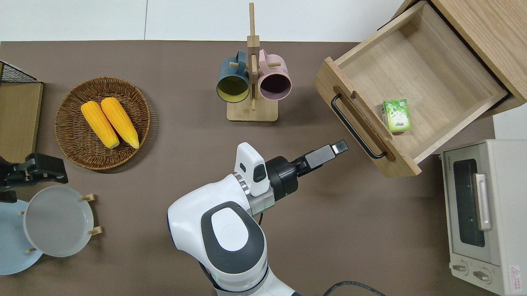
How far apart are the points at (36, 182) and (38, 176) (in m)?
0.009
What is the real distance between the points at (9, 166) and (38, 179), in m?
0.051
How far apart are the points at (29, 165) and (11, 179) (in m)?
0.034
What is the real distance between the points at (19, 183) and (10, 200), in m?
0.098
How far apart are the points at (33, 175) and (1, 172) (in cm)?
6.1
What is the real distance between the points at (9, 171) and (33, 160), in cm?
3.1
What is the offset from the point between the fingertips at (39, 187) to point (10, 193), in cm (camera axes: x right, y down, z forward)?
-4.0, 0.8, -1.4
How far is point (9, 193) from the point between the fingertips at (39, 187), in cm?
4.4
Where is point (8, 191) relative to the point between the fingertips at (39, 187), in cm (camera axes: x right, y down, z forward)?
-4.2, 0.5, -1.7
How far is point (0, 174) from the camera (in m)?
0.397
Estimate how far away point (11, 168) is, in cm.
41.6
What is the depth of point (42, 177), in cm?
46.4
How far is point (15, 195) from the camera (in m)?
0.513
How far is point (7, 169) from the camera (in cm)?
41.0
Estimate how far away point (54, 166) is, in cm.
47.5
